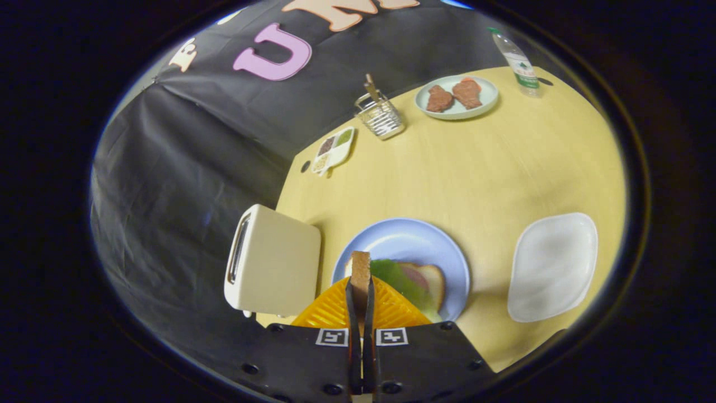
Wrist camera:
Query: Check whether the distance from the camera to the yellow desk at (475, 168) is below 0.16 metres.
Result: nope
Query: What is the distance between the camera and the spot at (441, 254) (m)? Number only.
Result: 0.205
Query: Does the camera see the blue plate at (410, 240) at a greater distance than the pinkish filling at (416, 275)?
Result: yep
